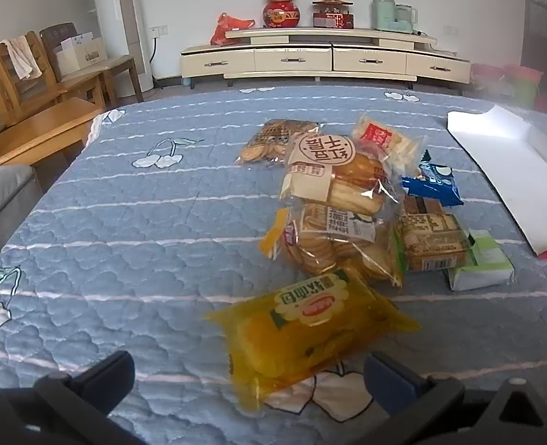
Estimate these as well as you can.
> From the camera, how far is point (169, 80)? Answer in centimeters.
About 262.9 centimeters
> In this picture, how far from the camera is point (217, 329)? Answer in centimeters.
About 21.1 centimeters
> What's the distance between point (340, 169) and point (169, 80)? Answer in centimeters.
About 275.3 centimeters
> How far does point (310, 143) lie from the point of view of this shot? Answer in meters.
About 0.289 meters
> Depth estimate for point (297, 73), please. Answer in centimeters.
About 238.1 centimeters
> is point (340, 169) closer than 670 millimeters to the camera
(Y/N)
Y
